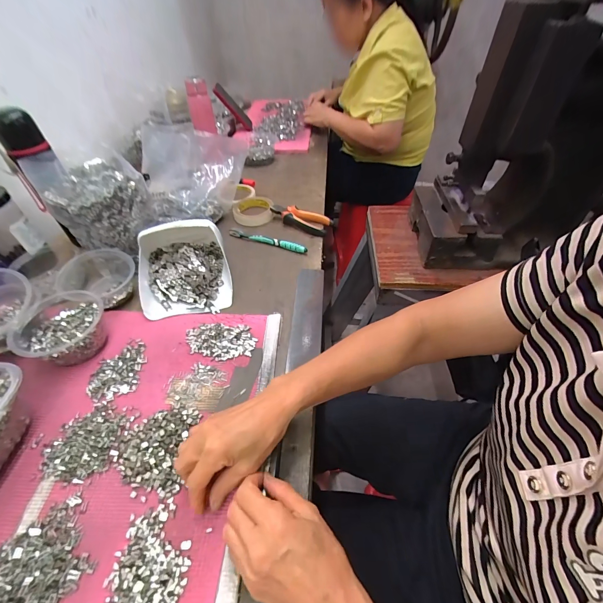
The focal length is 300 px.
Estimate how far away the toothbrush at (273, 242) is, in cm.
64.8
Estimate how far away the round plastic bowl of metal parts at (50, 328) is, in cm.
45.4
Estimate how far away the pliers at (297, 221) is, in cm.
69.0
